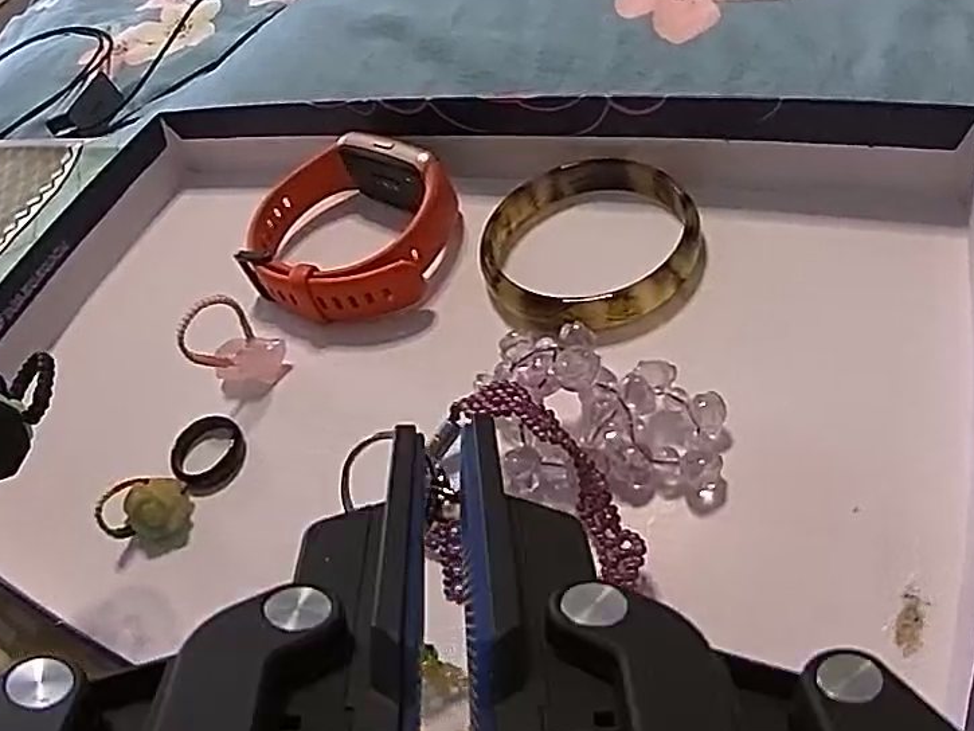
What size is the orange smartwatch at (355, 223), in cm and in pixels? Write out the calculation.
Real span ≈ 6.2 cm
Opposite edges: (308, 319), (397, 141)
Apparent span = √((397 - 308)² + (319 - 141)²) = 199 px
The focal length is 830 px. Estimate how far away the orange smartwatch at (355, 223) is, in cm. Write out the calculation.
Distance = focal length · real span / apparent span = 830 · 6.2 / 199 = 25.9 cm
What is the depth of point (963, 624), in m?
0.122
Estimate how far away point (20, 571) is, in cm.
20.6
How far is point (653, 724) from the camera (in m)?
0.062
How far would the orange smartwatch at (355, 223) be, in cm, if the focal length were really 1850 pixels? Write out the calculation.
Distance = focal length · real span / apparent span = 1850 · 6.2 / 199 = 57.6 cm
